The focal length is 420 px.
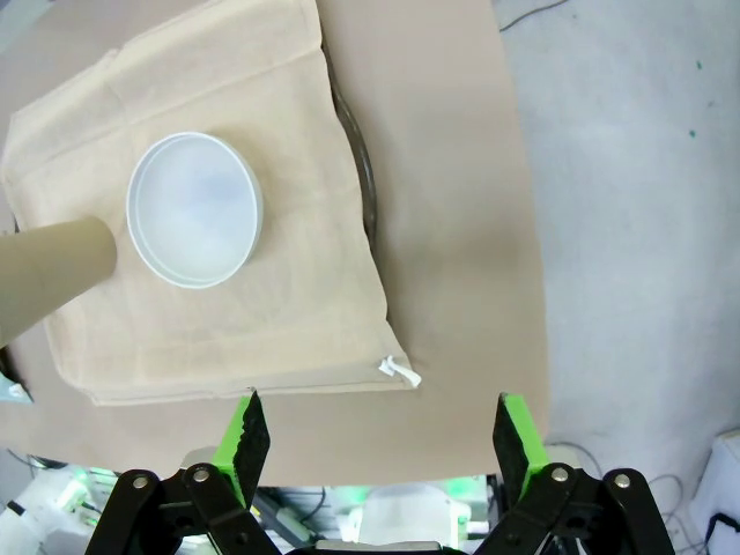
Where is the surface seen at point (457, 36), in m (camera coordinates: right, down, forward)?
(0.063, -0.183, 0.267)

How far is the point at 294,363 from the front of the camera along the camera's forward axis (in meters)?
0.339

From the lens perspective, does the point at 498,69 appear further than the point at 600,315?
No

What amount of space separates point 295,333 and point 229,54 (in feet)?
0.770

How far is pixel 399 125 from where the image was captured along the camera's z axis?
0.968 ft

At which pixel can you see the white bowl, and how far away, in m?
(193, 208), 0.323 m

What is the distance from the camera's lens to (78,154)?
1.087 feet

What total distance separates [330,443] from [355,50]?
13.83 inches

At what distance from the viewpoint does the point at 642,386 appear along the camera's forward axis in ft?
4.222

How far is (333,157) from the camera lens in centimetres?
30.5

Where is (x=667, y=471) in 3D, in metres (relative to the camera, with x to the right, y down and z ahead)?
(1.291, 0.808, 1.384)

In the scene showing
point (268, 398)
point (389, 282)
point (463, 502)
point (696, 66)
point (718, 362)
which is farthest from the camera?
point (718, 362)

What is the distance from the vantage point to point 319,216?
320 millimetres

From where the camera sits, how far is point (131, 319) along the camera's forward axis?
37.9 centimetres

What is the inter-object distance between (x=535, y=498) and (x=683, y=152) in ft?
4.651

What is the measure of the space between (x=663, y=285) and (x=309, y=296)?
1.315m

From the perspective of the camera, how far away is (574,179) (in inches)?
44.16

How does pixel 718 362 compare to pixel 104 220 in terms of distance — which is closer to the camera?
pixel 104 220
